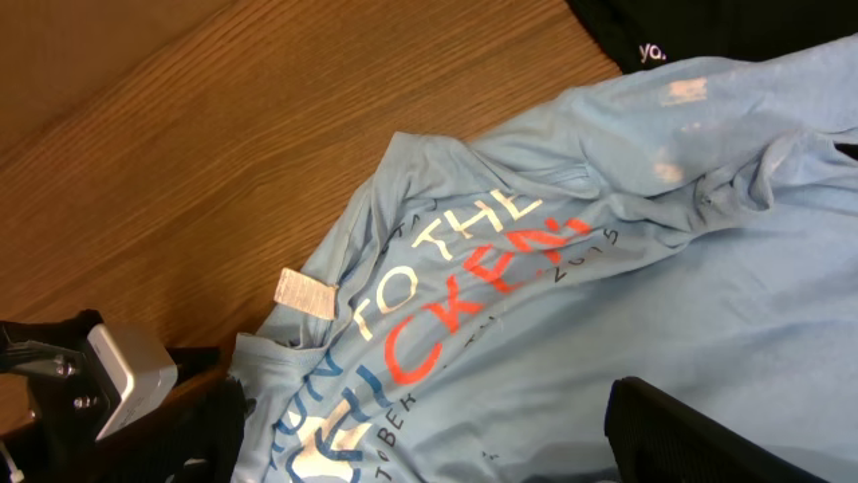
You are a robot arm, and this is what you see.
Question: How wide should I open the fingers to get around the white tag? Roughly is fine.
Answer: 3 cm

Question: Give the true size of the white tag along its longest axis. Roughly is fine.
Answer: 5 cm

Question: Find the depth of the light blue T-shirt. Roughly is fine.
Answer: 30 cm

